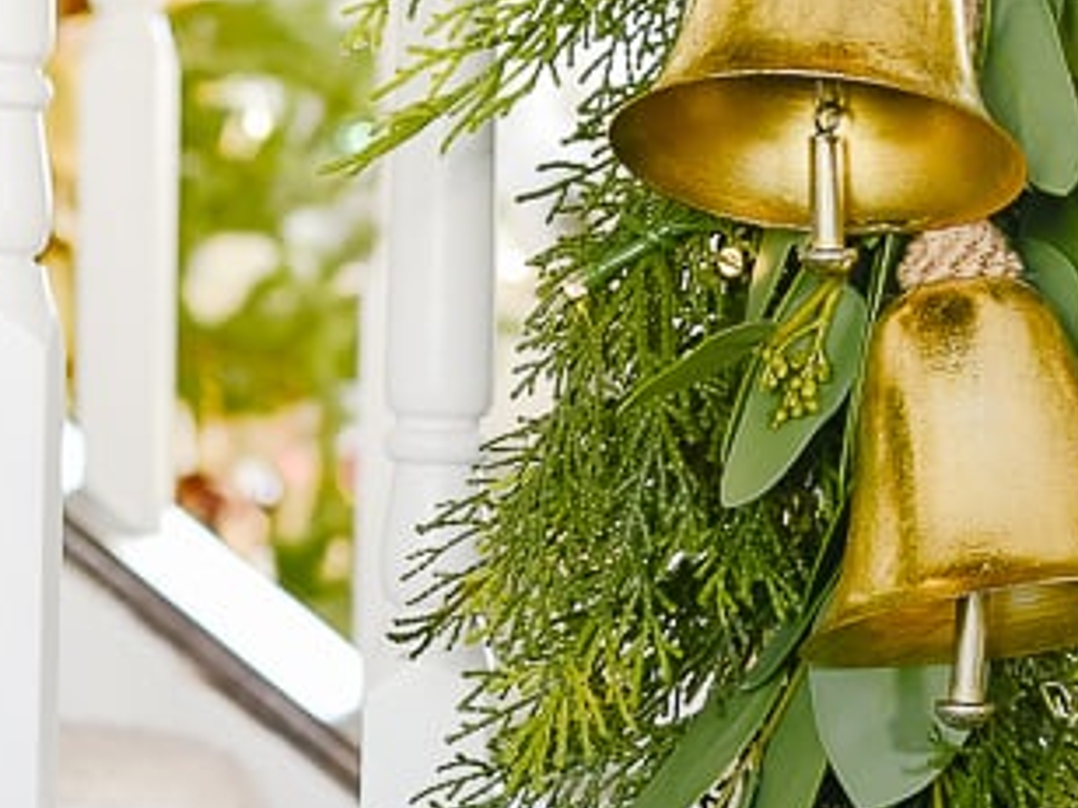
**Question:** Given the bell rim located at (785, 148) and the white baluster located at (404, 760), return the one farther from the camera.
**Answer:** the white baluster

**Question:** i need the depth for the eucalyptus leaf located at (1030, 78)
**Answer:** 1.23m

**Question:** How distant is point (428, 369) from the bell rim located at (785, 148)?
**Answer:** 0.22m

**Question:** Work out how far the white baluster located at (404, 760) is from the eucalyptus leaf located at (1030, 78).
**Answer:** 0.28m

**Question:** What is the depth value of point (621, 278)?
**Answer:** 1.28m

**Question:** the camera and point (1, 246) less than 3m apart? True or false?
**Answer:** true

